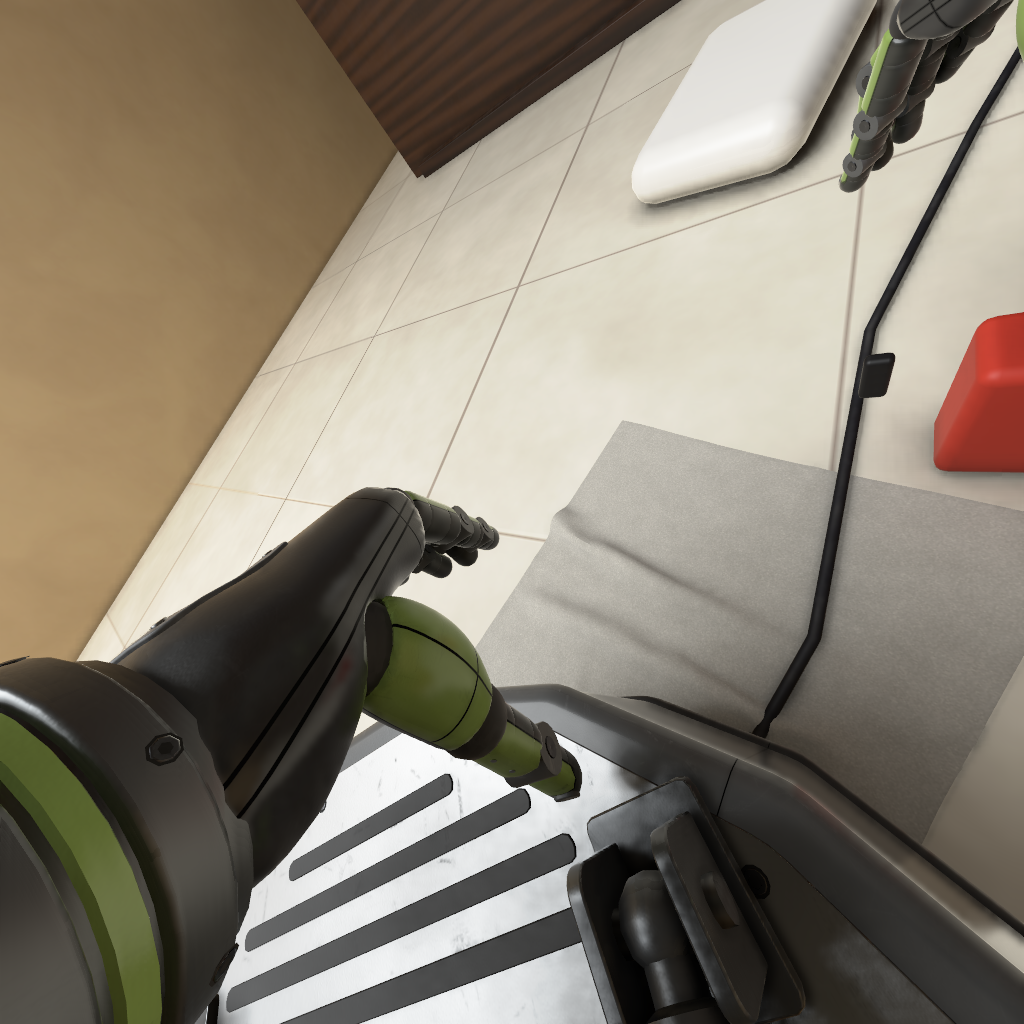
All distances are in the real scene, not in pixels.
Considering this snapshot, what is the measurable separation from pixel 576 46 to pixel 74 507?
7.963 ft

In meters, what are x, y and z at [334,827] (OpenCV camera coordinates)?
(-0.110, 0.195, 0.240)

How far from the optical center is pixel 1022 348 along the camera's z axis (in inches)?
10.00

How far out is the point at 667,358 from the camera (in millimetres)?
576

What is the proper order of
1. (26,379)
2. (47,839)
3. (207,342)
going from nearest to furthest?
(47,839)
(26,379)
(207,342)

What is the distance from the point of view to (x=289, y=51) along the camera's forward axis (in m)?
1.926

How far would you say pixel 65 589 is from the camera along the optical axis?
4.931 feet

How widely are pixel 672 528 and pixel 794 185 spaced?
57.6 cm

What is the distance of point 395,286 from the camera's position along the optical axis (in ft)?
4.497

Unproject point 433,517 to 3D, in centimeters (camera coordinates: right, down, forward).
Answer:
(-3.1, 0.2, 15.5)

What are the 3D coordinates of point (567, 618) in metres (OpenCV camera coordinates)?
(0.068, 0.130, 0.474)

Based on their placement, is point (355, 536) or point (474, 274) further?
point (474, 274)

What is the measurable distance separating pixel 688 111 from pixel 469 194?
93.3 cm

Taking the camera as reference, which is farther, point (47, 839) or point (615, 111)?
point (615, 111)

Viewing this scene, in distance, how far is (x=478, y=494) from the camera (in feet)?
2.213

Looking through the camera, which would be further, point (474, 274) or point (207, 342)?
point (207, 342)

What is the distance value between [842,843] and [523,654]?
1.283 feet

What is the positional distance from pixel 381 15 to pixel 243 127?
910 millimetres

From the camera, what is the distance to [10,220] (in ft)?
4.368

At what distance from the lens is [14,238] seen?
1.341m

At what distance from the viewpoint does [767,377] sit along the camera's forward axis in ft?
1.571

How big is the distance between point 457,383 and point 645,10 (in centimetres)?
129.2

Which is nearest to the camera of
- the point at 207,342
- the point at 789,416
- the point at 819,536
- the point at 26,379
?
the point at 819,536
